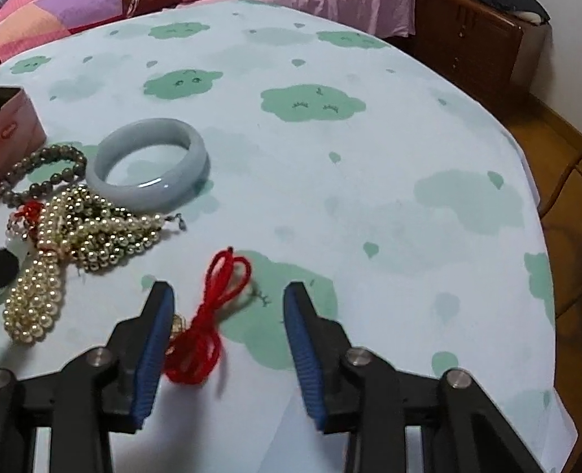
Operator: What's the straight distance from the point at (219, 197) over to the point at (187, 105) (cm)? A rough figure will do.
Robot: 10 centimeters
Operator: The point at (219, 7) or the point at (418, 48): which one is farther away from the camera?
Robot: The point at (418, 48)
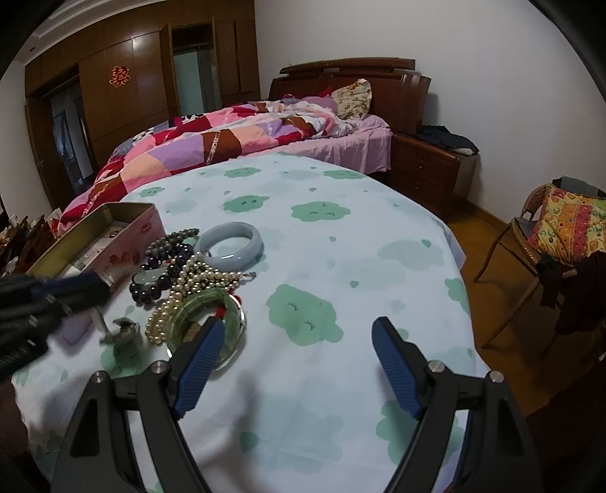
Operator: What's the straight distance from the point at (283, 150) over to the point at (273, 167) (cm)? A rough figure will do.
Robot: 75 centimeters
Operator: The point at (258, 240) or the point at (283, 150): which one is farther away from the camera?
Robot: The point at (283, 150)
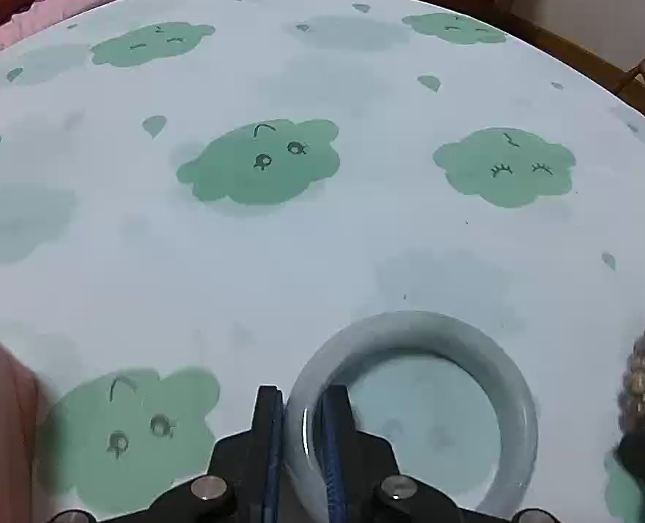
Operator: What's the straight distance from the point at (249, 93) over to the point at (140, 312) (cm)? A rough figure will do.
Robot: 12 centimeters
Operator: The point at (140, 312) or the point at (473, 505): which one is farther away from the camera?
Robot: The point at (140, 312)
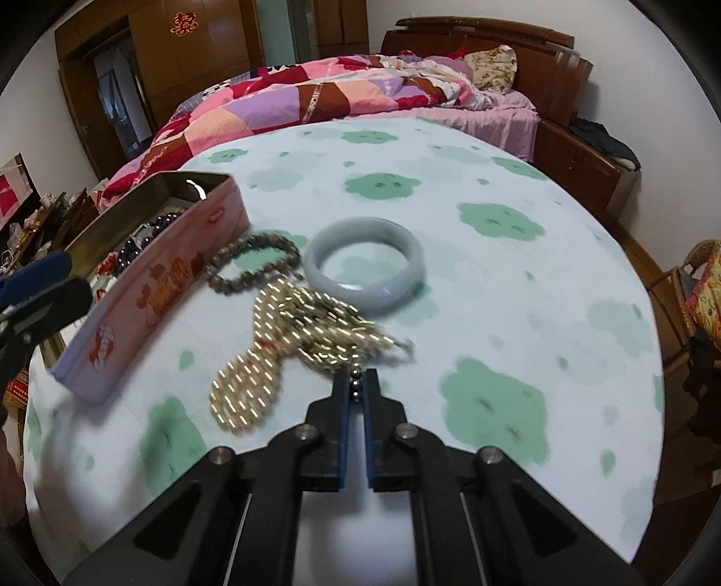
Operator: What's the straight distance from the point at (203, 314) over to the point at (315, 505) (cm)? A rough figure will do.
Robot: 13 centimeters
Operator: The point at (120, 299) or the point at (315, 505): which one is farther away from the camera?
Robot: The point at (120, 299)
